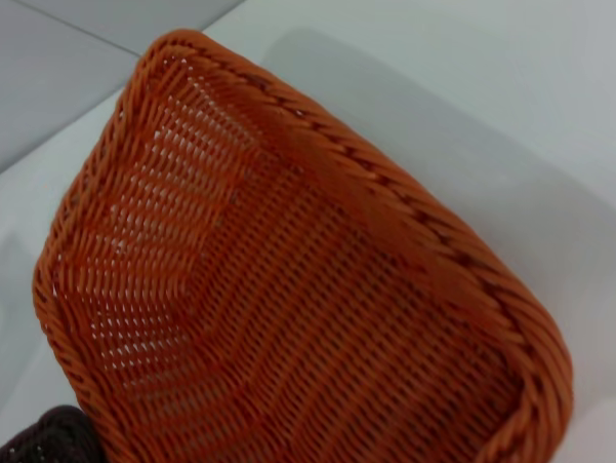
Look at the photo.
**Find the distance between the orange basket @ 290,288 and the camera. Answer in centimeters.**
36.8

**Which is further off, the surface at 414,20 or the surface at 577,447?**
surface at 414,20

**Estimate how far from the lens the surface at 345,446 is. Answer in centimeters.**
32.5

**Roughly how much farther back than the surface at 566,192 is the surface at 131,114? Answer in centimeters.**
7.0

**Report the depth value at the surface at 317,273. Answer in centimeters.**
35.8

